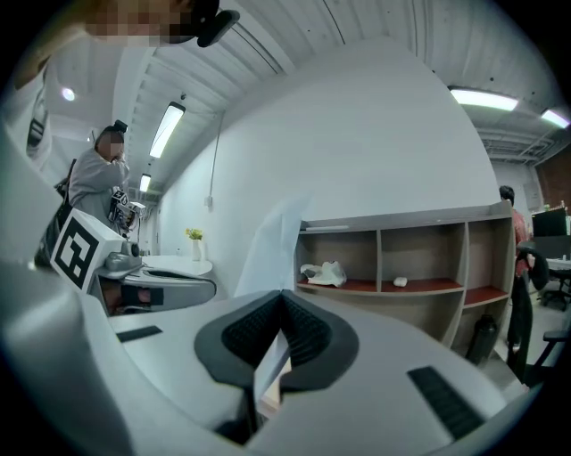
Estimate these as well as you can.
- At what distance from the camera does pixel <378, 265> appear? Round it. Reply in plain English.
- It's roughly 37 centimeters from the lens.
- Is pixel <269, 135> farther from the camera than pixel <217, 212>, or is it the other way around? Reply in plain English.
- My answer is pixel <217, 212>.
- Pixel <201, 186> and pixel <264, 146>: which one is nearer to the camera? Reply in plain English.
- Pixel <264, 146> is closer to the camera.
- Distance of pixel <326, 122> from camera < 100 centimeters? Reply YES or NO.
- YES.
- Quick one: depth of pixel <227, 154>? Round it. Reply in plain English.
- Maybe 114 centimeters.
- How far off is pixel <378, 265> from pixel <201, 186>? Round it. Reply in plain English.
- About 175 centimeters, straight-line.
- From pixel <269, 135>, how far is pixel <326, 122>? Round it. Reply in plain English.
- Best guess: 41 centimeters.
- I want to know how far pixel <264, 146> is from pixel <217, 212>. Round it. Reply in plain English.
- Around 69 centimeters, point to point.
